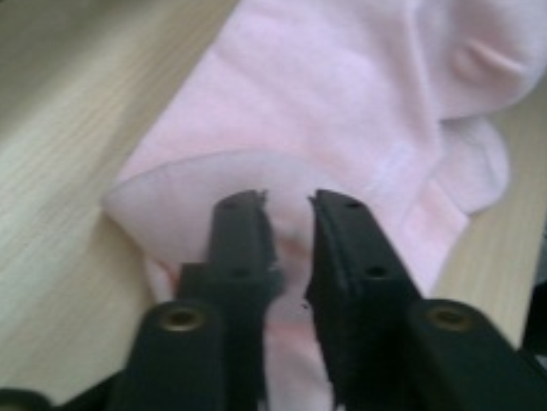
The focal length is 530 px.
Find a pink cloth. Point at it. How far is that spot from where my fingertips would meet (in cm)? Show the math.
Where the fingertips would meet: at (281, 236), depth ~ 11.4 cm
Pink cloth: at (387, 37), depth ~ 16.2 cm
Forward = object depth - fingertip depth = 16.2 - 11.4 = 4.8 cm
Right of the fingertips ~ 3.7 cm
Down from the fingertips ~ -5.8 cm
Total distance = sqrt(forward**2 + right**2 + down**2) = sqrt(4.8**2 + 3.7**2 + (-5.8)**2) = 8.4 cm
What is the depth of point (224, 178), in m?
0.107
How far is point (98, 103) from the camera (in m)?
0.144
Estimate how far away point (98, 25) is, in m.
0.153
